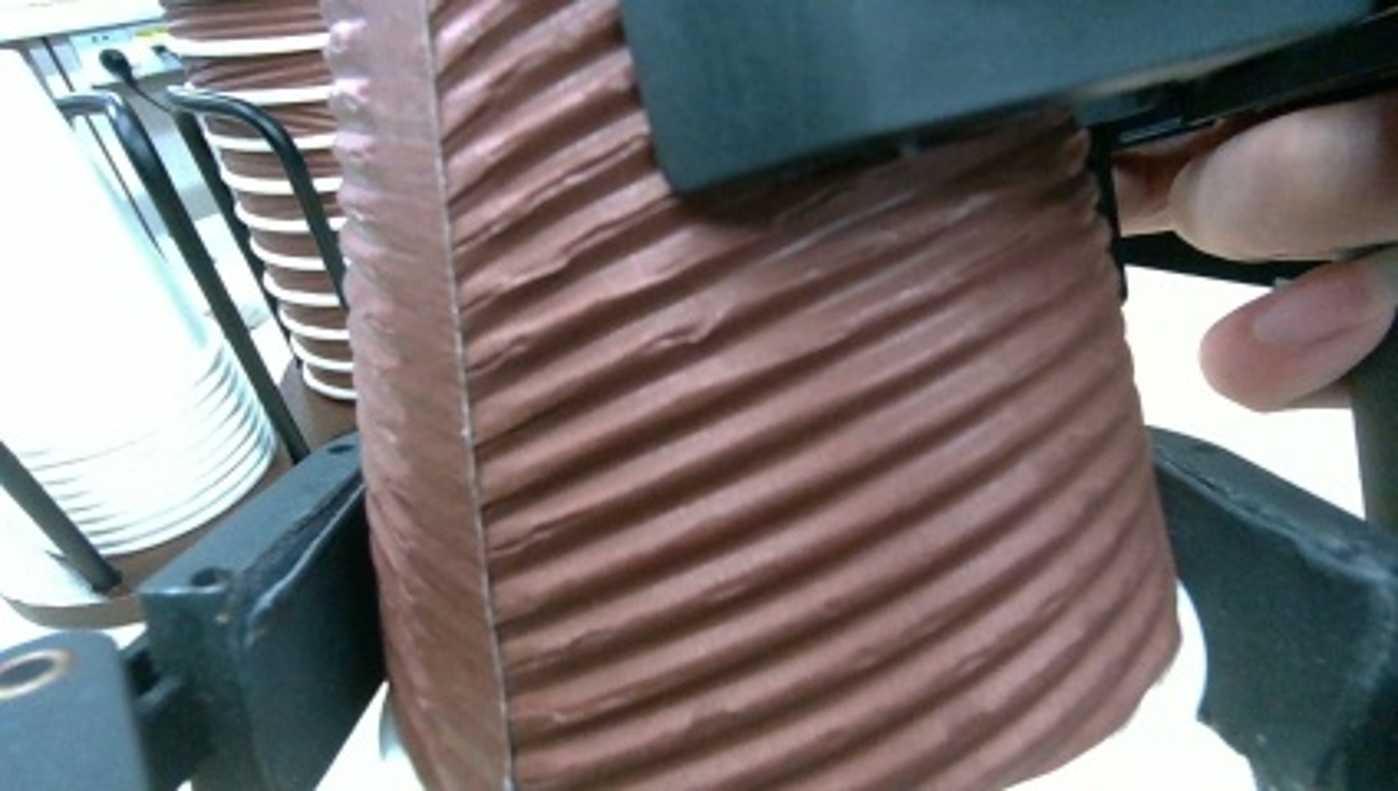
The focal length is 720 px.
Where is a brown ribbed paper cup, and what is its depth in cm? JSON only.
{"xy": [773, 552], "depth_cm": 4.2}
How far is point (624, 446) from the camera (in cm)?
4.1
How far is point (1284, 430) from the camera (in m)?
0.260
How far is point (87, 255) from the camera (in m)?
0.193
